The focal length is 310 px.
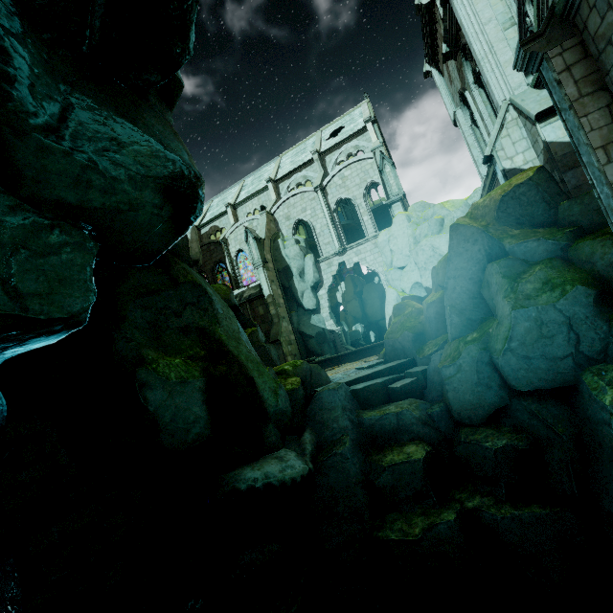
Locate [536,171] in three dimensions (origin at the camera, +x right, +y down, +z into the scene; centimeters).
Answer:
(632, -369, 841)

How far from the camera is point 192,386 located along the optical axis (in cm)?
623

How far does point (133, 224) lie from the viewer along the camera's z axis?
255 inches

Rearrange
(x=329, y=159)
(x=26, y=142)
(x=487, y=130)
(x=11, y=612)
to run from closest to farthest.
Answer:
(x=26, y=142)
(x=11, y=612)
(x=487, y=130)
(x=329, y=159)

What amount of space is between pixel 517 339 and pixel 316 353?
21.1 meters

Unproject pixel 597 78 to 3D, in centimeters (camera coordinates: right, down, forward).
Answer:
(528, -415, 556)

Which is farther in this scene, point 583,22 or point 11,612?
point 11,612

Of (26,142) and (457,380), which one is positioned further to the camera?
(457,380)

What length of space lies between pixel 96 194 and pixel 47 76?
1881 millimetres

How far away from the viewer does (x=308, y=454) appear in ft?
24.6

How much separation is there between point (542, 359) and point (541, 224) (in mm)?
3884

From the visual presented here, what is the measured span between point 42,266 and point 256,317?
71.6 ft

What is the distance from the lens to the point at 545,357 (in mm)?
6508

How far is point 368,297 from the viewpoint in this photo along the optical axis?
3997 cm

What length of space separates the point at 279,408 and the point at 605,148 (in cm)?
827

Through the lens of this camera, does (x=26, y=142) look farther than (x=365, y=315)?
No

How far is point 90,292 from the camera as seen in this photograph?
19.1ft

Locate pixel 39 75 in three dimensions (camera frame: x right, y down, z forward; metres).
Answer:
(-4.25, -3.68, 4.88)

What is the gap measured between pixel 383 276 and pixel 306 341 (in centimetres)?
868

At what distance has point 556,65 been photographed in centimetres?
581

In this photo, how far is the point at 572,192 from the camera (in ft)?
29.4

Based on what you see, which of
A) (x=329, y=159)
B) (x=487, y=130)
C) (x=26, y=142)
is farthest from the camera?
(x=329, y=159)

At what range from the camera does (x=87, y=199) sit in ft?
18.1
